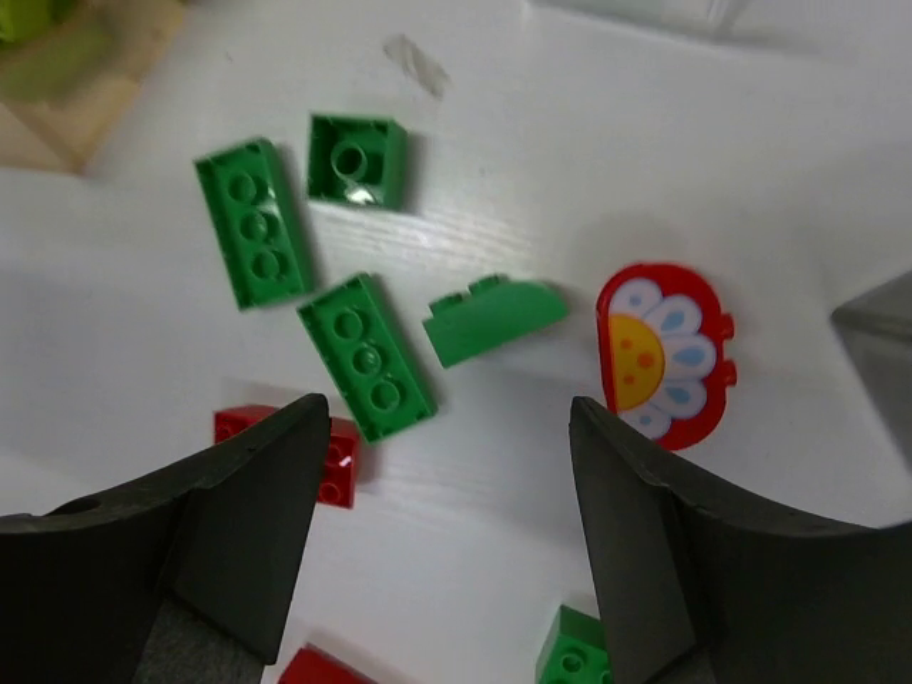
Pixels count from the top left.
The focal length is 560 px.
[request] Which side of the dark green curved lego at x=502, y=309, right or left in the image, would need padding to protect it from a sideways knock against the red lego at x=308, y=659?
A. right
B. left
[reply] B. left
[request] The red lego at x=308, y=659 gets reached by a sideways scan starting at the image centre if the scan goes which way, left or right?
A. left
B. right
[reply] A. left
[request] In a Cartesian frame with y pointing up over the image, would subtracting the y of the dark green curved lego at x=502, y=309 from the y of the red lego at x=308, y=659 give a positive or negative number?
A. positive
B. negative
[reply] B. negative
